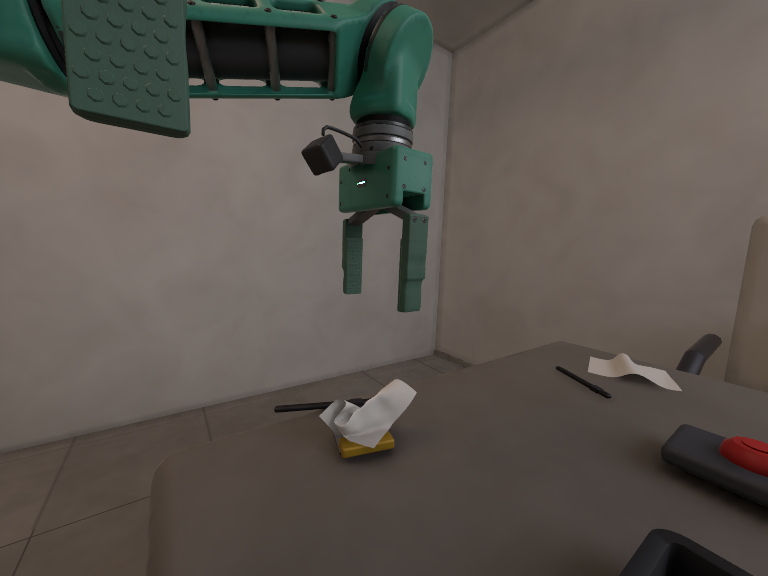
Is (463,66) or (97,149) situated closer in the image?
(97,149)

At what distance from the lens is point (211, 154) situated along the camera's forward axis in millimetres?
1719

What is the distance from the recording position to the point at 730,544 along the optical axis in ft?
0.850

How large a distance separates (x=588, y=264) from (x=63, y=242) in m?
2.741

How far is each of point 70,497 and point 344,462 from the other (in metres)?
1.543

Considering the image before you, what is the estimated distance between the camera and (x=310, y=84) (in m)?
1.981

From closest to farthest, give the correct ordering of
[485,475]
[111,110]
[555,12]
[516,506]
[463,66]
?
1. [111,110]
2. [516,506]
3. [485,475]
4. [555,12]
5. [463,66]

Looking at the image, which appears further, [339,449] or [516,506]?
[339,449]

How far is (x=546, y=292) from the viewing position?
81.03 inches

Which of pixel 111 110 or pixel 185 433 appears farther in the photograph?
pixel 185 433

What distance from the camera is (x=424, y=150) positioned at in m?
2.580

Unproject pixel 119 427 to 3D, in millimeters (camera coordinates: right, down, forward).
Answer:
(-1391, 733, 1622)

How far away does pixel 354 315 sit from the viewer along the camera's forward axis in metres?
2.385

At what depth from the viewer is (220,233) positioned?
1.792 metres

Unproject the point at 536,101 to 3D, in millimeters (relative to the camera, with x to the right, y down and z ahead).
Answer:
(1017, -1244, 2058)

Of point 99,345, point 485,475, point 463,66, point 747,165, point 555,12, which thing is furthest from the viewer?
point 463,66

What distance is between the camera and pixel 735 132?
135.3 centimetres

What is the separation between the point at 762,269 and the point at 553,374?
99.8 centimetres

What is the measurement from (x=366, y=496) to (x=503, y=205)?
233.6 centimetres

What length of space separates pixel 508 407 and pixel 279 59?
0.518m

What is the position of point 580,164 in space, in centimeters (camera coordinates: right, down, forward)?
(118.3, -74.4, 185.8)

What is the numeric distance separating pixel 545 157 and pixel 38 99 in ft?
8.675

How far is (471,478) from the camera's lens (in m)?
0.324
